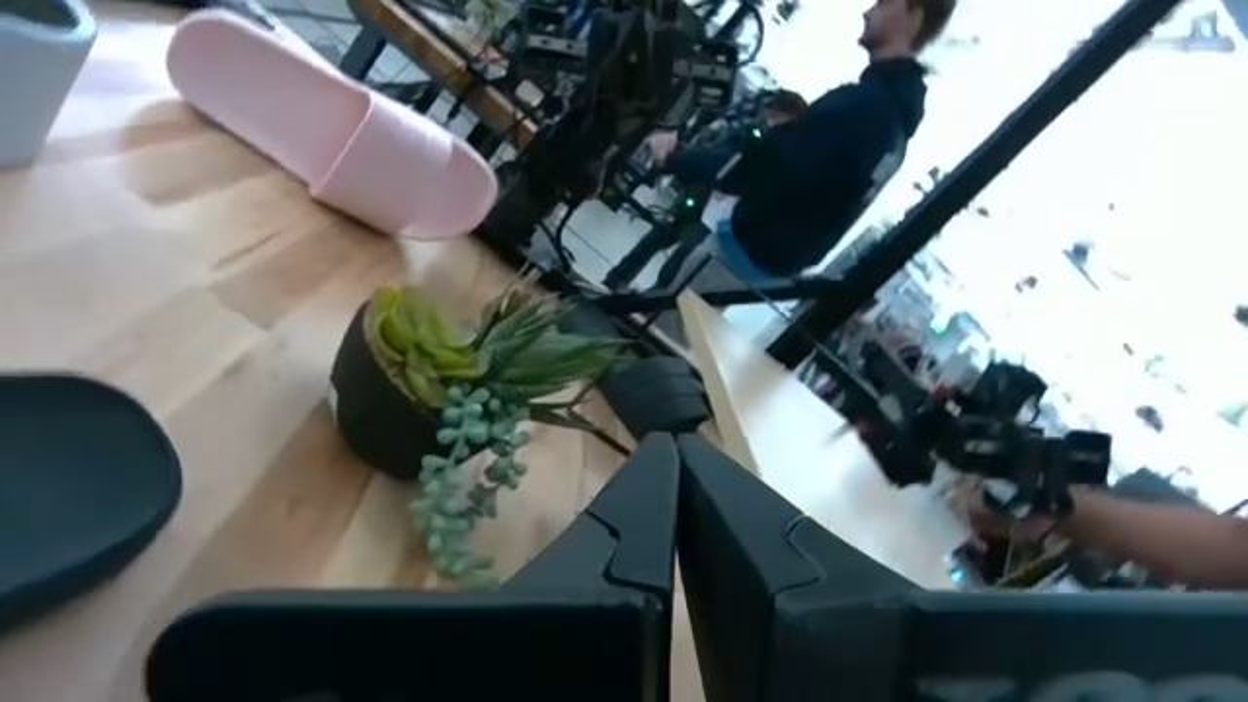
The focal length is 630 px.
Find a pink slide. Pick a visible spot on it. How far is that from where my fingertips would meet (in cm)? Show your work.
Where the fingertips would meet: at (686, 466), depth ≈ 11.0 cm
Pink slide: at (383, 164), depth ≈ 49.9 cm
Ahead = object depth - fingertip depth = 49.9 - 11.0 = 38.9 cm
Right of the fingertips ≈ -20.5 cm
Down from the fingertips ≈ -17.1 cm
Distance = √(ahead² + right² + down²) = √(38.9² + (-20.5)² + (-17.1)²) = 47.2 cm
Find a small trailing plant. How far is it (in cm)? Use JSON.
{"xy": [478, 377], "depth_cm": 32.7}
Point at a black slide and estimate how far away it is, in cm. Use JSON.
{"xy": [88, 459], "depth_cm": 20.1}
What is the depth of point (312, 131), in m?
0.494
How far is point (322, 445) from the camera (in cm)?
32.0
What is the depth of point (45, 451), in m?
0.194
